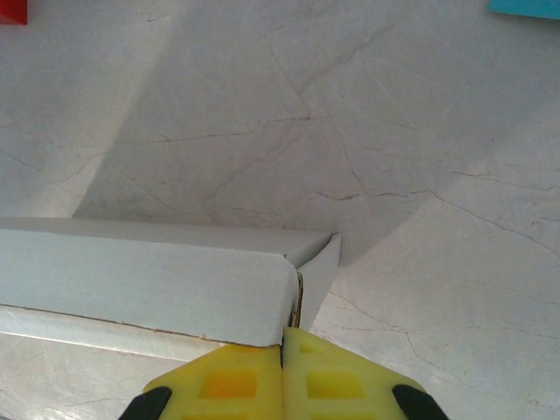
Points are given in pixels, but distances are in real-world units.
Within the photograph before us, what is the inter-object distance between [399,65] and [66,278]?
0.194 meters

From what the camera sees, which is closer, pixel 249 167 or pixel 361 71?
pixel 361 71

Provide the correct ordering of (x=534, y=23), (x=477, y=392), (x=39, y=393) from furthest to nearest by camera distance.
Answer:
(x=39, y=393) → (x=477, y=392) → (x=534, y=23)

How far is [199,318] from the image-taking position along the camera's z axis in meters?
0.096

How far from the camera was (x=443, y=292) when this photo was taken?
209mm

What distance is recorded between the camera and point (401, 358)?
0.219m

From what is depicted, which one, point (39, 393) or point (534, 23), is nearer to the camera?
point (534, 23)

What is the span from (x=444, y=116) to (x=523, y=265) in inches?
3.69

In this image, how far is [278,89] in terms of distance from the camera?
8.73 inches

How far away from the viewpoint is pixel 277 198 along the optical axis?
0.228 m

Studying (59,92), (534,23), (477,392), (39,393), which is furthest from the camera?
(39,393)

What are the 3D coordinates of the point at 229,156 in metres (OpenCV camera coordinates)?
(-0.033, -0.035, 0.233)

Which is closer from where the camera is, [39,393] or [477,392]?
[477,392]

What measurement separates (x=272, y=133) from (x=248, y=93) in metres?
0.030

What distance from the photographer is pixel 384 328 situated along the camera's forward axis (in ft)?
0.720

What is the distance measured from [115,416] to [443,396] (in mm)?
242

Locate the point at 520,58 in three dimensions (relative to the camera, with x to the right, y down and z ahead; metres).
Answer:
(0.127, -0.080, 0.190)

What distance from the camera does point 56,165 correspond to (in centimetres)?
26.7

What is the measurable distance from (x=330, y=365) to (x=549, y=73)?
20.2 centimetres

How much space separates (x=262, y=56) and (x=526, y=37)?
0.473ft

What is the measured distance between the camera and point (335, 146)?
217mm

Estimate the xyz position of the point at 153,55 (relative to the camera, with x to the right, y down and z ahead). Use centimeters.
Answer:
(-8.5, -10.4, 24.0)

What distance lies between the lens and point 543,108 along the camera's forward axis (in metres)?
0.189
